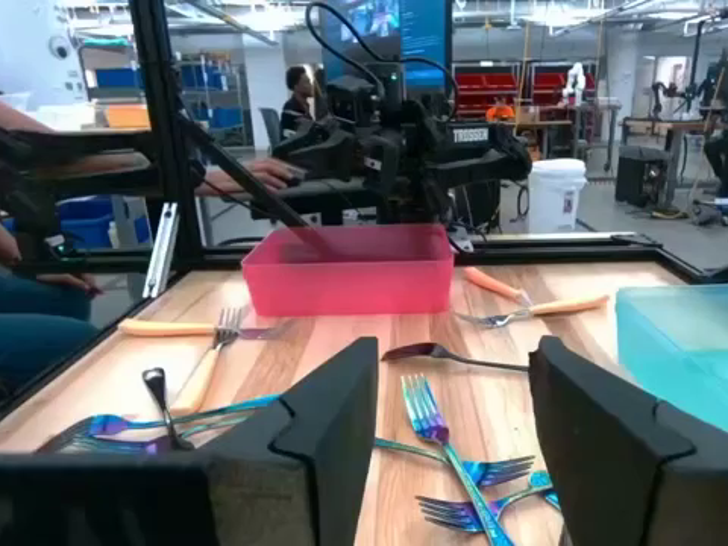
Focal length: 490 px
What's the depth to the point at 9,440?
15.7 inches

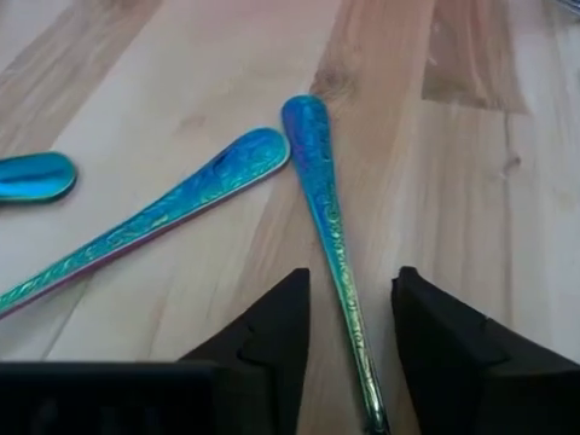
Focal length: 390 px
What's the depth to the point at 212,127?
5.7 inches

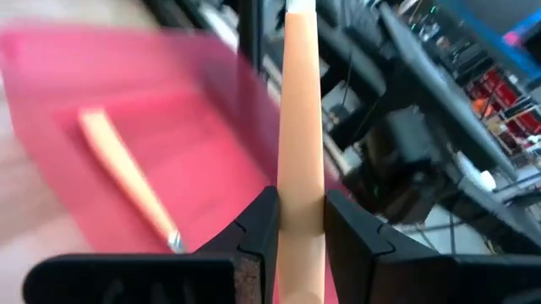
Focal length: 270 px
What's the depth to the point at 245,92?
11.1 inches

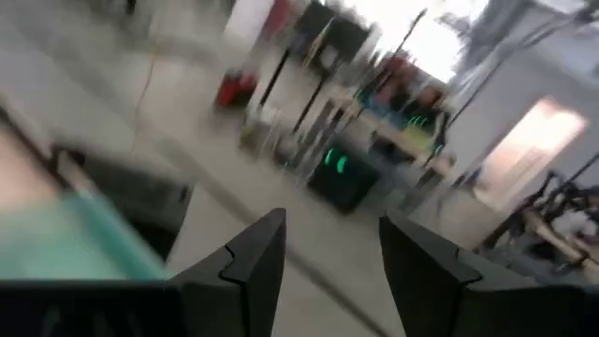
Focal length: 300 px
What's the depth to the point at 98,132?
74.3 inches

